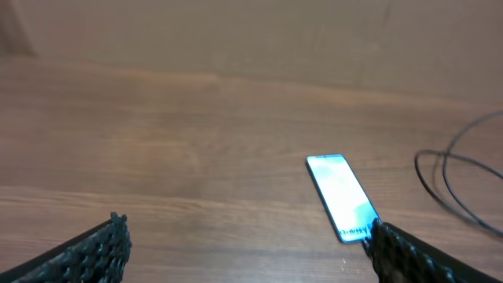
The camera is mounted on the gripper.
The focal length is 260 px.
sideways move needed to align with the phone at x=351, y=212 in centimeters? Answer: 15.0 right
How far should the end effector advance along its axis to be level with the phone at x=351, y=212 in centimeters? Just the number. Answer: 22.7
